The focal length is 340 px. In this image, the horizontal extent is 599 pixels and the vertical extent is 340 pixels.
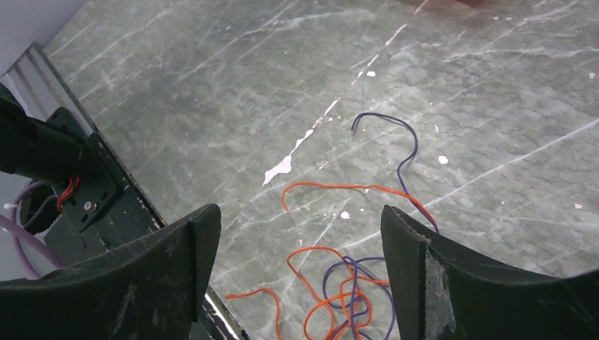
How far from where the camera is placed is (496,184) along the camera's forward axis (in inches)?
10.10

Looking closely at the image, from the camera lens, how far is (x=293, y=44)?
37.9 centimetres

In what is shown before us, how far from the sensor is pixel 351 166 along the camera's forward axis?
1.007 feet

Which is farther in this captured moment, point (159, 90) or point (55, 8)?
point (55, 8)

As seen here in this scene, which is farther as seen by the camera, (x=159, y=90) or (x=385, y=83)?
(x=159, y=90)

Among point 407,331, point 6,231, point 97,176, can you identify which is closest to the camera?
point 407,331

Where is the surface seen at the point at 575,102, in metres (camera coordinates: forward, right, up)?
(0.254, 0.216, 0.053)

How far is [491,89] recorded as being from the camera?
28.1 cm

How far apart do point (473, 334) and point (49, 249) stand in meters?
0.484

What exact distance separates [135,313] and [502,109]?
11.62 inches

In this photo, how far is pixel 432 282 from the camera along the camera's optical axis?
0.083 metres

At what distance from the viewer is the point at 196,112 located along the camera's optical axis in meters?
0.401

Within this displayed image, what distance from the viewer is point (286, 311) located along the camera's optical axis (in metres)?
0.287

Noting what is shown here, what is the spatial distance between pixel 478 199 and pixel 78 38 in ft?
2.038

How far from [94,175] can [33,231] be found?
11.4 centimetres

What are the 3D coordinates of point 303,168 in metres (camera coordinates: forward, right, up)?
(0.325, 0.004, 0.002)

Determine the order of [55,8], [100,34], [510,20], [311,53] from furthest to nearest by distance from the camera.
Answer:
[55,8] → [100,34] → [311,53] → [510,20]

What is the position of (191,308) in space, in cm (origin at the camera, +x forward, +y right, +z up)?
(11.4, -3.6, -4.6)

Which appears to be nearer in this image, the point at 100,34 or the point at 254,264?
the point at 254,264

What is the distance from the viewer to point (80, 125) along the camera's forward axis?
0.471m

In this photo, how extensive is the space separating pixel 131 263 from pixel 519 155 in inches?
10.91

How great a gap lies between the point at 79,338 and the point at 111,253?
36 mm

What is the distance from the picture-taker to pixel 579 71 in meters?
0.260
